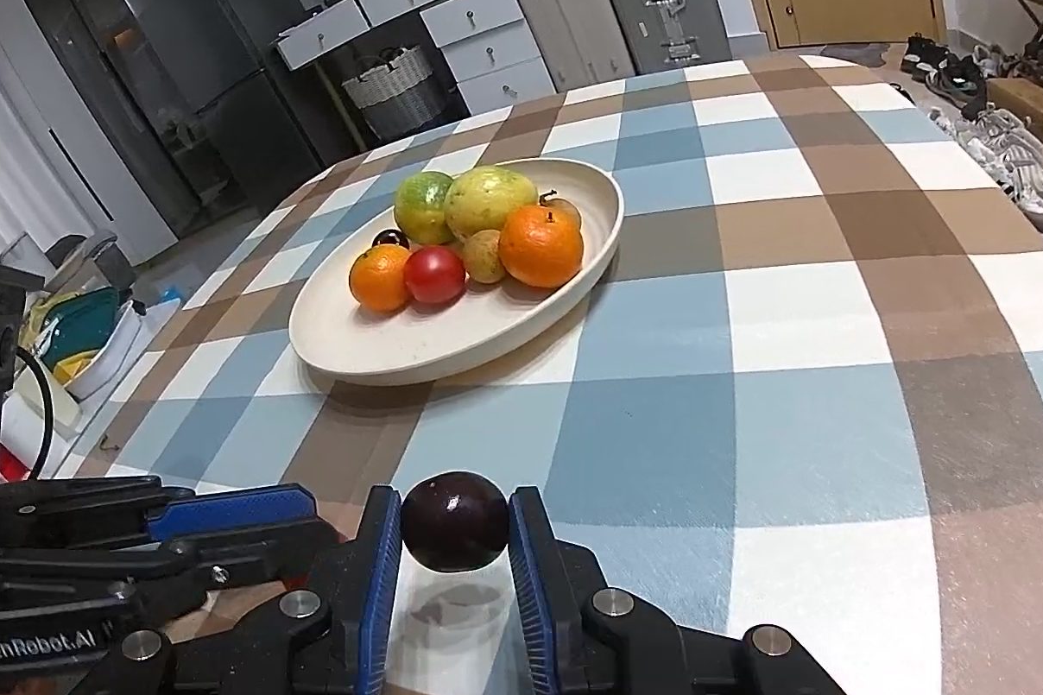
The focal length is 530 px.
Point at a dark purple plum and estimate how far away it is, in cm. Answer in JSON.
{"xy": [455, 532], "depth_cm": 11.4}
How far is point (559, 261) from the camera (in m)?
0.236
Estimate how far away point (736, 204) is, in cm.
25.1
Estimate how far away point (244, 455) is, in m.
0.273
